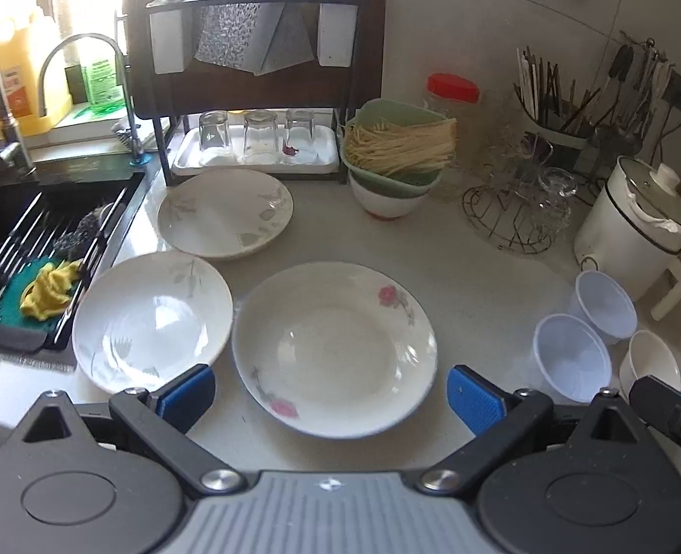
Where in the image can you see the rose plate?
[335, 348]

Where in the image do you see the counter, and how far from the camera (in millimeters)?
[482,288], 485 millimeters

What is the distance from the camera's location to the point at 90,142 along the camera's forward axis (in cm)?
64.1

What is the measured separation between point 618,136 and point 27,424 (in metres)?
0.87

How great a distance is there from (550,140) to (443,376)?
488mm

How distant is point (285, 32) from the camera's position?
0.42m

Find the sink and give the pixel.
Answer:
[8,228]

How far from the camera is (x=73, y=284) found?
1.633 ft

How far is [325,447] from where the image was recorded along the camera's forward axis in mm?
329

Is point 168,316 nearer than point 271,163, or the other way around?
point 168,316

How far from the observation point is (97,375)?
1.021 ft

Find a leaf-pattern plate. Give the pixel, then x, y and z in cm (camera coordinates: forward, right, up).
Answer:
(152, 323), at (39.1, -21.4, -5.2)

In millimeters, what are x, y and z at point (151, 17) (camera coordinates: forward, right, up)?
(350, -238, 333)

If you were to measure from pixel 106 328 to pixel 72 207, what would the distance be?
1.268ft

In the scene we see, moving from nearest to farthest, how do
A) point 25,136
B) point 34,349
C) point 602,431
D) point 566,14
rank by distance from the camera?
point 602,431 → point 34,349 → point 566,14 → point 25,136

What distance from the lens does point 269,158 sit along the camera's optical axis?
598 mm

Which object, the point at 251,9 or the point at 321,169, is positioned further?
the point at 321,169

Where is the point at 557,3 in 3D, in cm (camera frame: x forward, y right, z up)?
(47.0, 40.7, 51.0)

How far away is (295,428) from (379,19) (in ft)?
1.91

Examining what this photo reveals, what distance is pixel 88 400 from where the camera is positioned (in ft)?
1.05

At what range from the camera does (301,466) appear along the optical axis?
313 mm
